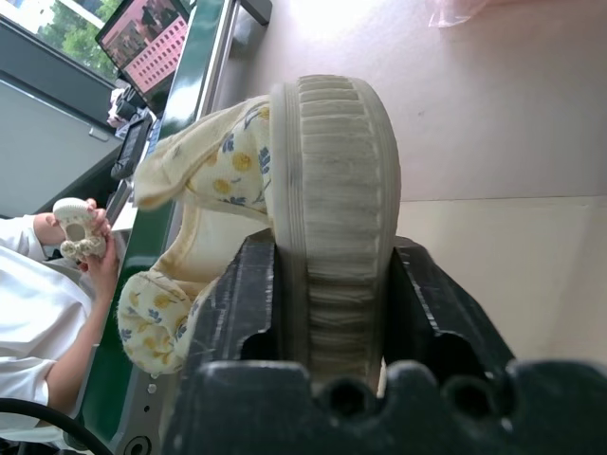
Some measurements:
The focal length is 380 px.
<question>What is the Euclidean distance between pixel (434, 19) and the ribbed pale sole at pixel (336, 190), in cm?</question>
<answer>26.6</answer>
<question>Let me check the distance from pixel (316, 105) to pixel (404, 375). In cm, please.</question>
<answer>5.7</answer>
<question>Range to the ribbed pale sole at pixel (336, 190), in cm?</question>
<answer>7.5</answer>
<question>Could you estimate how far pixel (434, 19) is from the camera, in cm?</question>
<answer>27.6</answer>
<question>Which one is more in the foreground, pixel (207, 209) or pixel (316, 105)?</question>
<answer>pixel (316, 105)</answer>
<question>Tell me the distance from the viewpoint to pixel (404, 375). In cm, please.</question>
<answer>5.9</answer>
